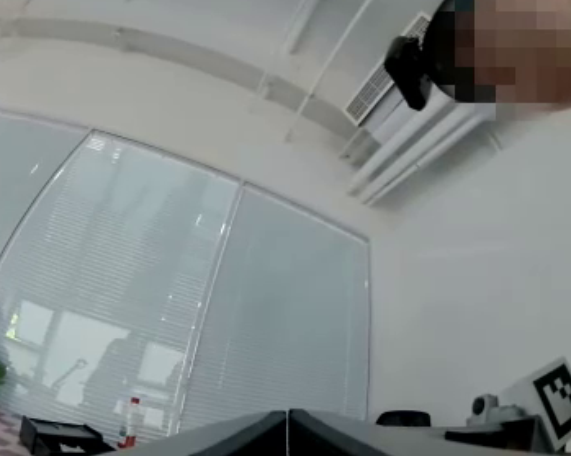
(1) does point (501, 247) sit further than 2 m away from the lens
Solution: no
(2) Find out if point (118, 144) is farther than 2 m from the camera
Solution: no
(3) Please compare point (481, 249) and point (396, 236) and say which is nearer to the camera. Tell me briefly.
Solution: Closer: point (481, 249)
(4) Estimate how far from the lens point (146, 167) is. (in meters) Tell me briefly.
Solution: I'd say 1.51 m.
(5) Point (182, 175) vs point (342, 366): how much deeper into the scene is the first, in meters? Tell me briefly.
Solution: Looks like 0.30 m.
